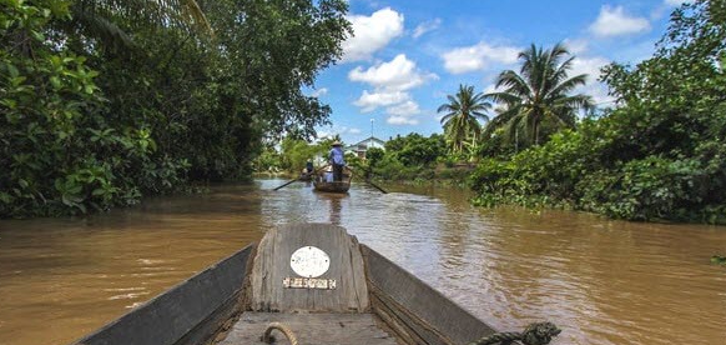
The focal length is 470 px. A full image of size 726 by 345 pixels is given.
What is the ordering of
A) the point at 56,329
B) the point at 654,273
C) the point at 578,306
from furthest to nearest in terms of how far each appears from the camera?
1. the point at 654,273
2. the point at 578,306
3. the point at 56,329

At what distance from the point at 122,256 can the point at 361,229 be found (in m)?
4.13

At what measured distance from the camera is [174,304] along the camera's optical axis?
210 cm

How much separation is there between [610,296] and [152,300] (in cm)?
410

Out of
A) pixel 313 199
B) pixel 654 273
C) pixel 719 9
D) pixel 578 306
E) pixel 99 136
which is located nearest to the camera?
pixel 578 306

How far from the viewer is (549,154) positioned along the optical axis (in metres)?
13.4

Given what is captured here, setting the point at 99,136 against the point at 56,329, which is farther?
the point at 99,136

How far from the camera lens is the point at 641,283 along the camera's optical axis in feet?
16.7

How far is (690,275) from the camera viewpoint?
5425 mm

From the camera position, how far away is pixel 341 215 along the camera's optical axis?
32.9ft

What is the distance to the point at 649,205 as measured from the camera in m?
9.95

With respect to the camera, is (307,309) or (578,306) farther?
(578,306)

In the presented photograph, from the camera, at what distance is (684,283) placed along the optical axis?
16.8 feet

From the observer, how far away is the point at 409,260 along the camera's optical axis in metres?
5.76

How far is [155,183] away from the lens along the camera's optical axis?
1157 centimetres

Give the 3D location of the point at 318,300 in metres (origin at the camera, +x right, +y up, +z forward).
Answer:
(-0.28, -0.79, 2.91)

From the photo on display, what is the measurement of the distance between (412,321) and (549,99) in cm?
2620

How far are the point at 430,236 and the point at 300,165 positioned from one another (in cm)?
3854

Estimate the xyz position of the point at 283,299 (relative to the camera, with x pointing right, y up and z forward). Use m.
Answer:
(-0.50, -0.78, 2.88)

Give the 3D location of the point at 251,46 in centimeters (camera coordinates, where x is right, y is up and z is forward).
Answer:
(-311, 346, 1285)

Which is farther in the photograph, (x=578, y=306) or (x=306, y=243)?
(x=578, y=306)

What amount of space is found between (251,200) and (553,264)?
867 centimetres

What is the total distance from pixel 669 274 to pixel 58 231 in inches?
292
